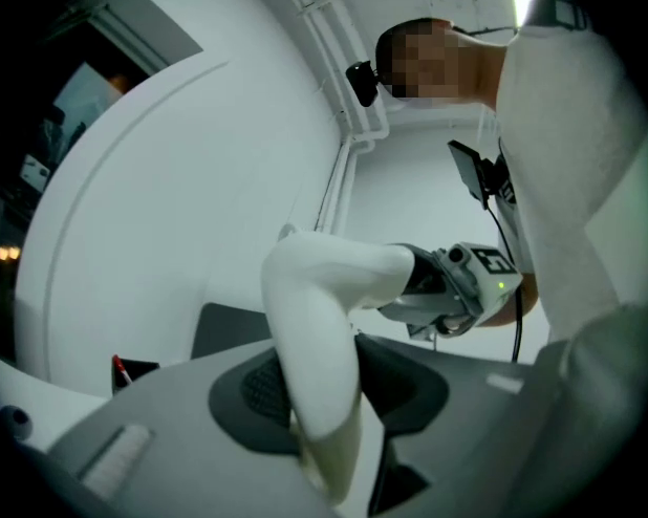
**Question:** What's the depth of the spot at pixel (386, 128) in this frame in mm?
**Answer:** 1186

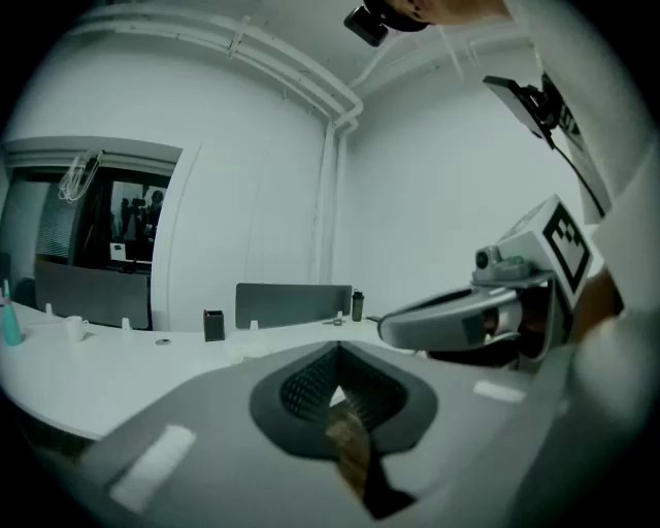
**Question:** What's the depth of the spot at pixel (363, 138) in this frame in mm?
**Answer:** 1405

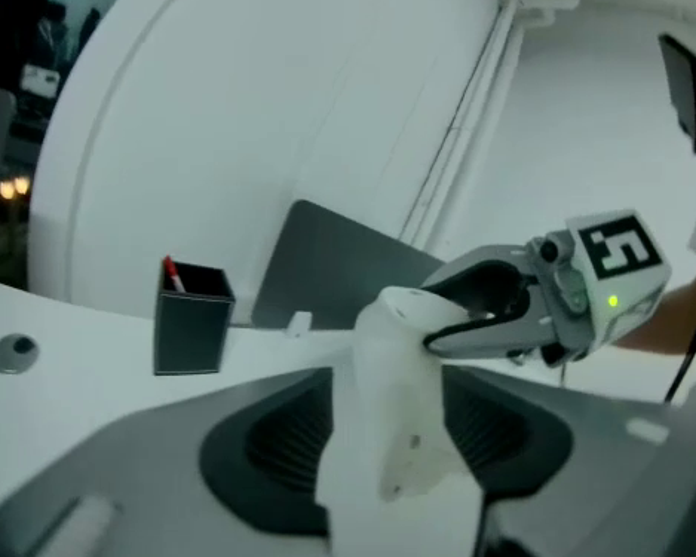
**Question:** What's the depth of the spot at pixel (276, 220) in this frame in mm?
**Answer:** 548

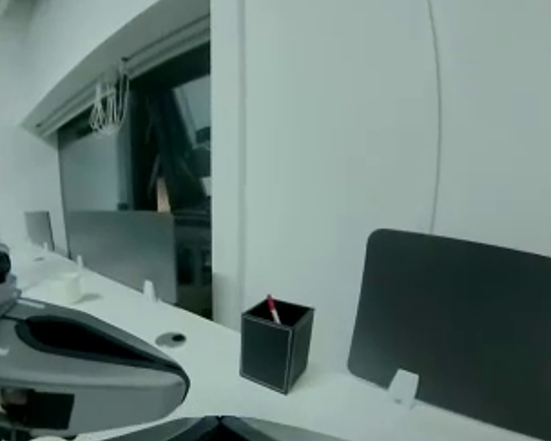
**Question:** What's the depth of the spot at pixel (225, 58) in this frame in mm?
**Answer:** 690

